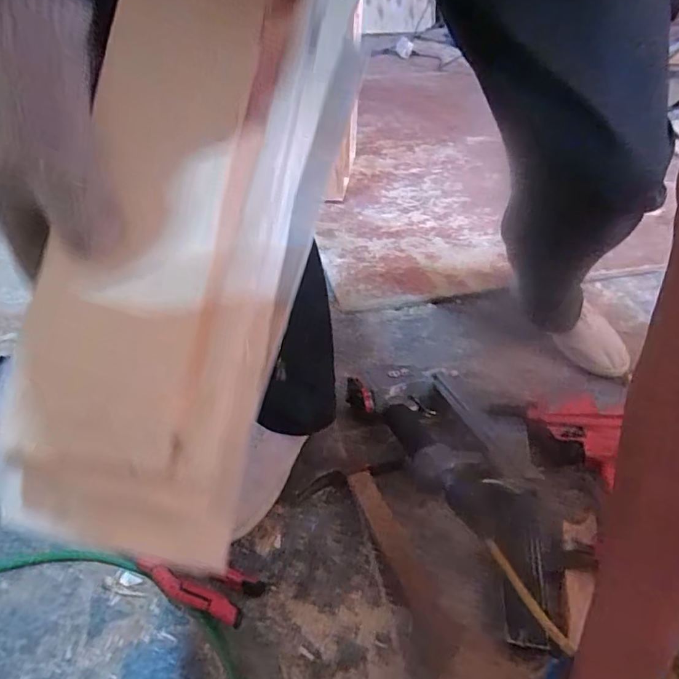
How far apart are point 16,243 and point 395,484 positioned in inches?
20.14

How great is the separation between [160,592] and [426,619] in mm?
277

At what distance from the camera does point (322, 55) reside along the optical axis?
25.9cm

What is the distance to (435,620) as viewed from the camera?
50.6cm

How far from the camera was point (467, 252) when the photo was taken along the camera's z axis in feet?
3.349

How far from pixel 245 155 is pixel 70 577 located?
51.5 cm

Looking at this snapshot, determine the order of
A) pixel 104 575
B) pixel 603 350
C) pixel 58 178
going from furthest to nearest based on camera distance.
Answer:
1. pixel 603 350
2. pixel 104 575
3. pixel 58 178

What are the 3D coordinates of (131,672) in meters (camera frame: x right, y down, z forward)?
(-0.198, 0.315, 0.468)

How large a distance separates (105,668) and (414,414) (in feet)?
1.470

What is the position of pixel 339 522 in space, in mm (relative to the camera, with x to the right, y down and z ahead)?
(-1, 216, 589)

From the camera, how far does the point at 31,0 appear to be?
0.742 feet

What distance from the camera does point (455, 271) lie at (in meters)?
0.970

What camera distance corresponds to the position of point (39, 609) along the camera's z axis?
1.659 feet

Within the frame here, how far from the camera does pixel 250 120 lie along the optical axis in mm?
241

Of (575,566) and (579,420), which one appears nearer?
(575,566)

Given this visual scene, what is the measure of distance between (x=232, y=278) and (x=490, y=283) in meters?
0.777

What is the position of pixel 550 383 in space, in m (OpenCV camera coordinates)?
(0.330, 0.068, 0.789)

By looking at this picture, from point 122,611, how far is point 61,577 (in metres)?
0.084

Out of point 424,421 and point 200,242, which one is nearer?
point 200,242

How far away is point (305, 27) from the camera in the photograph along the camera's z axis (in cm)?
24.6

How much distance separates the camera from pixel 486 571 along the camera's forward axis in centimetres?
54.3

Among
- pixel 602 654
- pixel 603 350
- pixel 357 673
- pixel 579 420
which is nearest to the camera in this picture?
pixel 602 654

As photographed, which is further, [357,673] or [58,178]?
[357,673]
